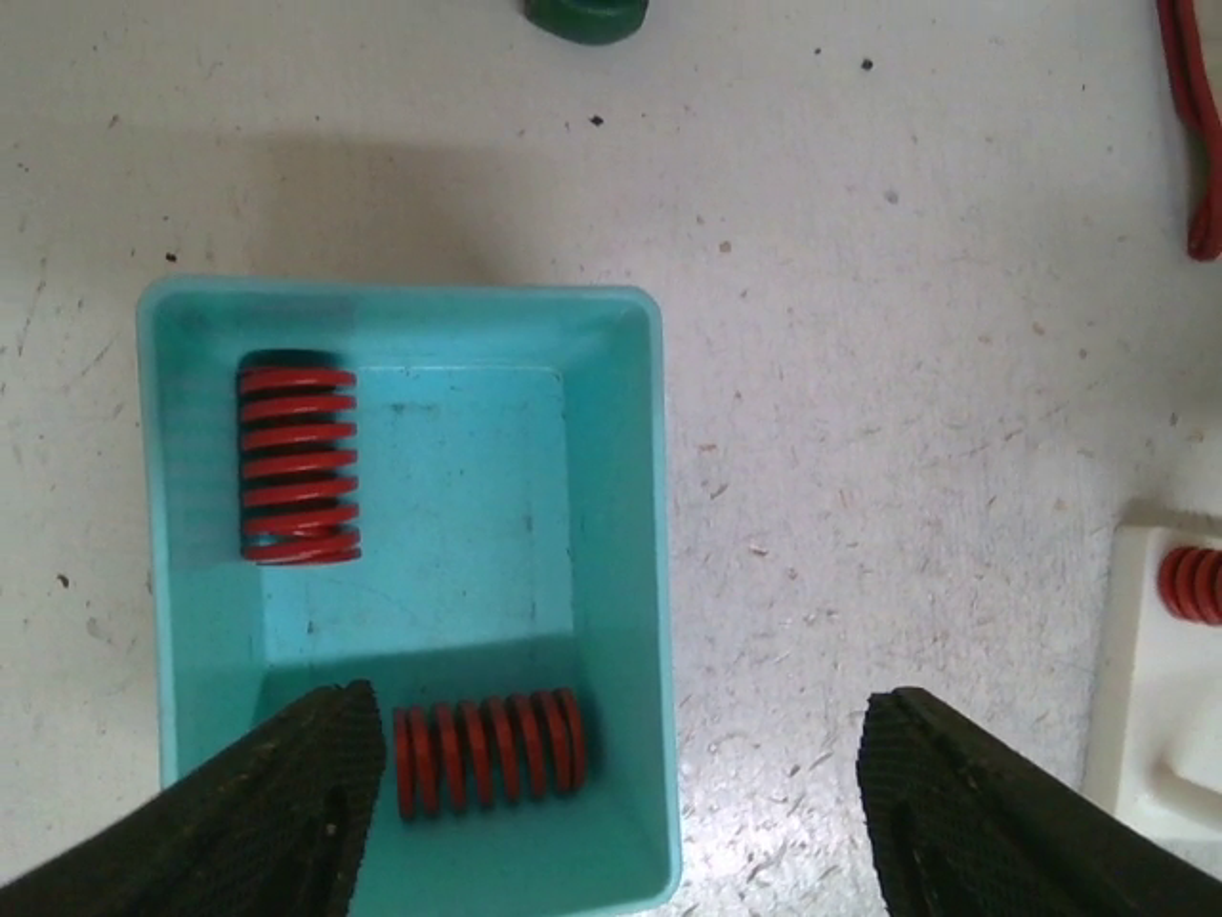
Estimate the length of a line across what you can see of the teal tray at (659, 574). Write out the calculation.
Real size ≈ 10.7 cm
Edges: (156, 606), (667, 586)
Apparent size = sqrt((667 - 156)^2 + (606 - 586)^2) = 511 px
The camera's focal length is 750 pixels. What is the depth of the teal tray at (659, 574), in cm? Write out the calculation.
Distance from the camera = focal length * real size / apparent size = 750 * 10.7 / 511 = 15.7 cm
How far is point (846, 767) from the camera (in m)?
0.272
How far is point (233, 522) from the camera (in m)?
0.189
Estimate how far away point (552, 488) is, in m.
0.234
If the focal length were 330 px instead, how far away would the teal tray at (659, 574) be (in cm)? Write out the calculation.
Distance from the camera = focal length * real size / apparent size = 330 * 10.7 / 511 = 6.9 cm
